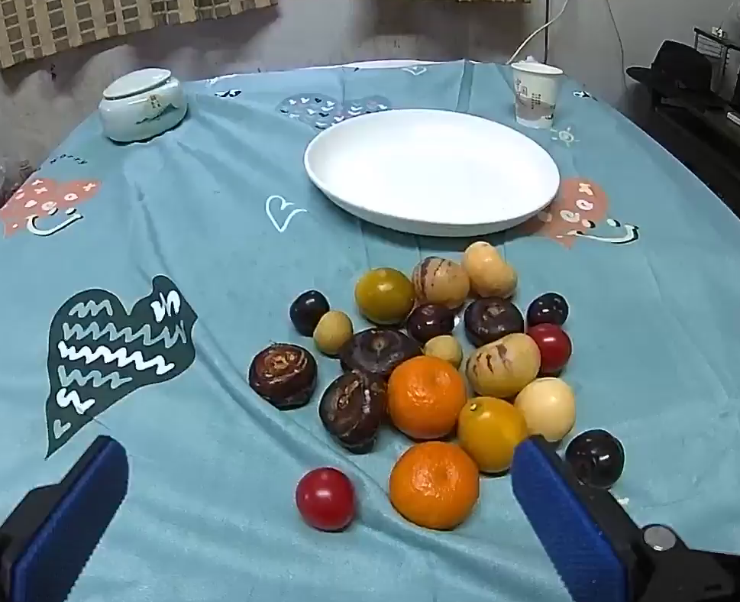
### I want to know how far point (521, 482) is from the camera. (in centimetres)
10.5 centimetres.

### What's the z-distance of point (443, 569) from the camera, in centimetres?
19.8 centimetres.

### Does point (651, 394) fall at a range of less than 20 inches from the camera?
Yes.

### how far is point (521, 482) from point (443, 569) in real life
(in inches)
5.0 inches.

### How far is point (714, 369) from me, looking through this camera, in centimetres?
28.1 centimetres.

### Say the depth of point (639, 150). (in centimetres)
52.0 centimetres.

